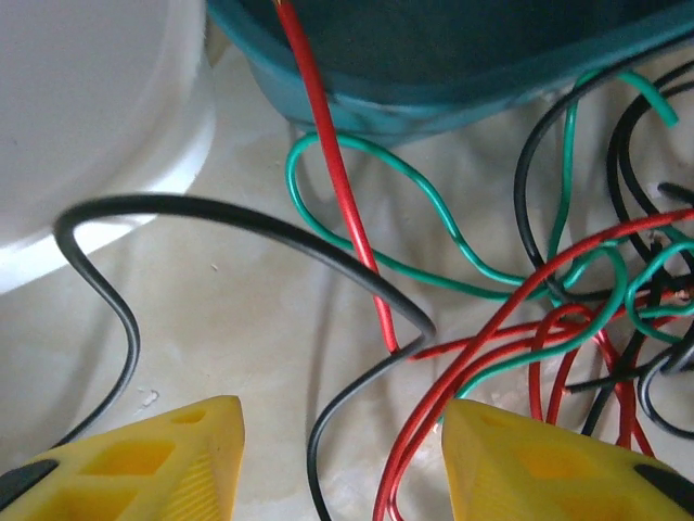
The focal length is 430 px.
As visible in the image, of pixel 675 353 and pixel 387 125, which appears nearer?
pixel 387 125

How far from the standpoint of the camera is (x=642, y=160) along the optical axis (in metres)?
0.160

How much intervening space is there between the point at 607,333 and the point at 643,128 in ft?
0.261

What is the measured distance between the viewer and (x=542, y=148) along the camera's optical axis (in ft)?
0.514

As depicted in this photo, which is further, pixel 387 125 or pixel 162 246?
pixel 162 246

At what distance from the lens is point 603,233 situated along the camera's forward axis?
0.407 feet

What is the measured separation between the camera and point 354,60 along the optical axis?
0.492 ft

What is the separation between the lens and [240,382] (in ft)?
0.465

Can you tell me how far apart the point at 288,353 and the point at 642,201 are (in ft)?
0.440

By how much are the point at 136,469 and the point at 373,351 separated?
87mm

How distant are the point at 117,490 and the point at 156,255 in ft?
0.312

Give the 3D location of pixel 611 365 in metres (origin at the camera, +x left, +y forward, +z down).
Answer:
(-0.097, 0.151, 0.036)

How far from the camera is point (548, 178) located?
156mm

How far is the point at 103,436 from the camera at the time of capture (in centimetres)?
7.2

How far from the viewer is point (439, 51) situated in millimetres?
153

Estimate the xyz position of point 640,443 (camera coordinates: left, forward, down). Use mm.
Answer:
(-106, 148, 63)

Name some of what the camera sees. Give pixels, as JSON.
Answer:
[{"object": "red cable", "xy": [336, 185]}]
